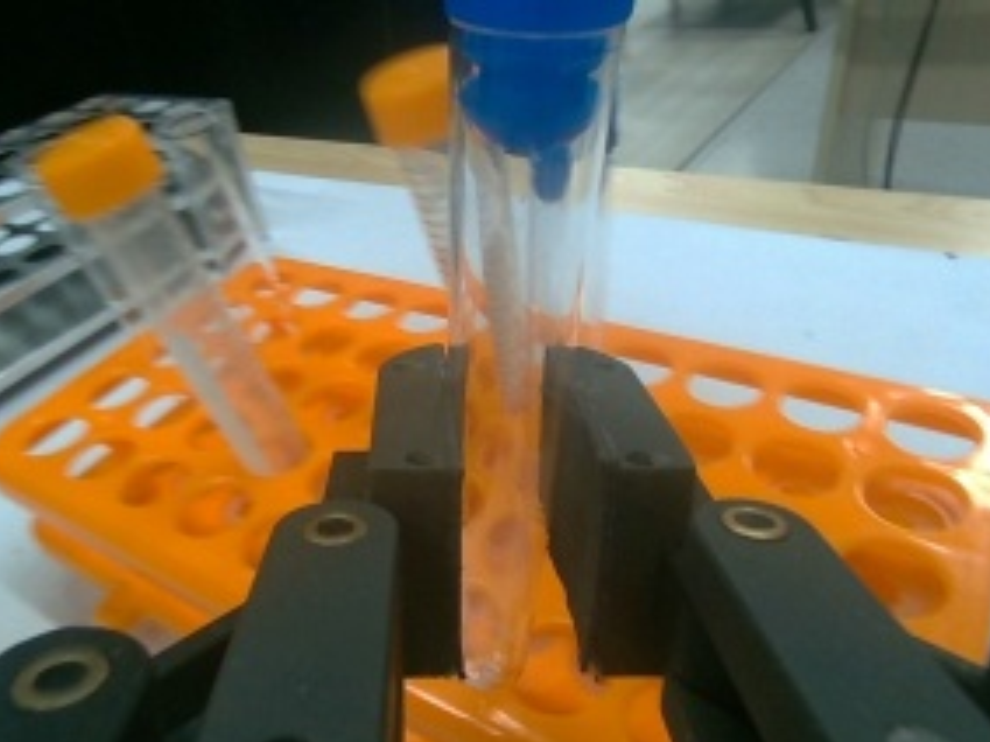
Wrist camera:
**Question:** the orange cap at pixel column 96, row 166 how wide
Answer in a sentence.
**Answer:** The breadth of the orange cap at pixel column 96, row 166 is about 20 mm.

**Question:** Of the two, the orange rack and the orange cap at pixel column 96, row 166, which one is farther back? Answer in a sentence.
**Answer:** Comparing the orange rack with the orange cap at pixel column 96, row 166, the object at greater depth is the orange rack.

